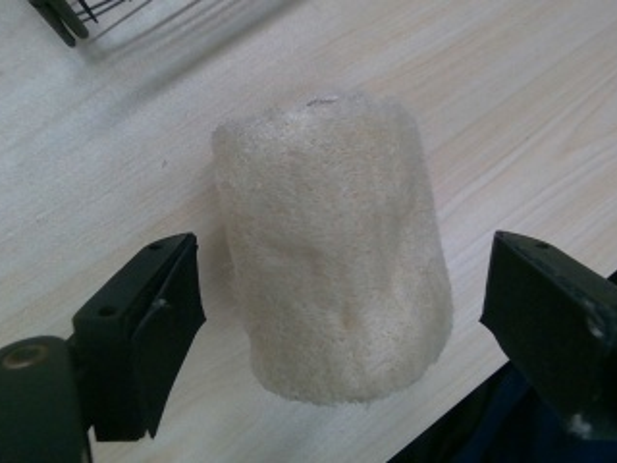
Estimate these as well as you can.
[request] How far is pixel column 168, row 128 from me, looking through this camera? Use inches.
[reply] 5.6 inches
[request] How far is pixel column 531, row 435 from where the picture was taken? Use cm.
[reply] 26.3 centimeters
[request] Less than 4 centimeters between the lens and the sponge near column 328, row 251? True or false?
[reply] false
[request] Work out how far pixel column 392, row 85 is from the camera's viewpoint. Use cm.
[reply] 16.2 centimeters
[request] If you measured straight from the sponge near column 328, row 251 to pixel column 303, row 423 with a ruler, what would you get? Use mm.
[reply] 104 millimeters
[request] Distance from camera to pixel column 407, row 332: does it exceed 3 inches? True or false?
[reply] true
